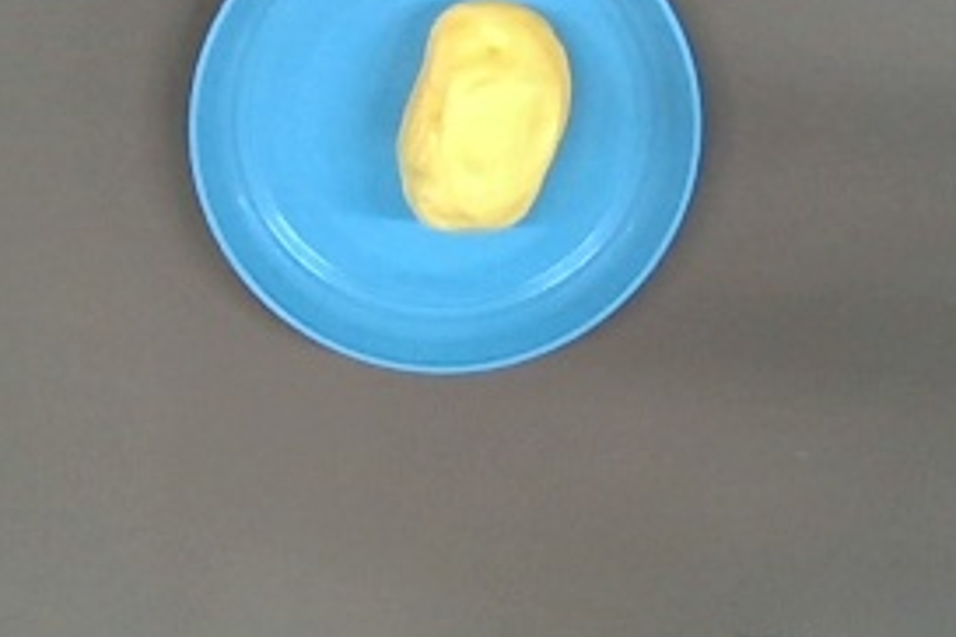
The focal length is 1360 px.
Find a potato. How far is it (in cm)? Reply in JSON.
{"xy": [488, 110], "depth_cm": 48.7}
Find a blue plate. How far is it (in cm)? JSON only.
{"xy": [309, 57], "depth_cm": 52.9}
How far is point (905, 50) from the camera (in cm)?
53.8
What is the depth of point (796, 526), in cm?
60.0
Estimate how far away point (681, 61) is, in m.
0.52
